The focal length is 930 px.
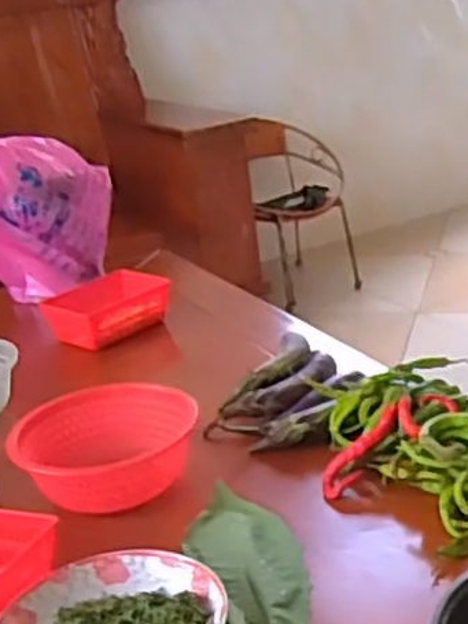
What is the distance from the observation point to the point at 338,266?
283.8 cm

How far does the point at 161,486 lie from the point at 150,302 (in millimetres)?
449

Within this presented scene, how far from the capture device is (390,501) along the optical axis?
85.4 cm

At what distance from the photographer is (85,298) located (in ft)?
4.243

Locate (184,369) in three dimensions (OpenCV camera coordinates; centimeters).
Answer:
(-6.8, 8.2, 130.2)

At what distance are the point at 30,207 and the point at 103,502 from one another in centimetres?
63.4

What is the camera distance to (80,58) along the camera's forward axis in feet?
9.001

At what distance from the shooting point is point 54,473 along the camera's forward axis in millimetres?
862

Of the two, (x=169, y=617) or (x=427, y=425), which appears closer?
(x=169, y=617)

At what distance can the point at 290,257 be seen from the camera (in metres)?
2.800

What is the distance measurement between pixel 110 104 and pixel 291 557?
2.218m

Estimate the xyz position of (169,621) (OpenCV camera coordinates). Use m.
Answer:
(-0.048, 0.229, 0.672)

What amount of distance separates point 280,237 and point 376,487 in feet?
6.258

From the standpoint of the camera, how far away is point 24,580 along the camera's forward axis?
0.721m

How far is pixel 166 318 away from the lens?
1.353 m

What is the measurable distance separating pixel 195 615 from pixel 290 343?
484 mm

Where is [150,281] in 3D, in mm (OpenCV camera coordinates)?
(-116, -40, 1333)

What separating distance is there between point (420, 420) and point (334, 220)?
6.641 feet

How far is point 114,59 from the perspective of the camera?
280.0cm
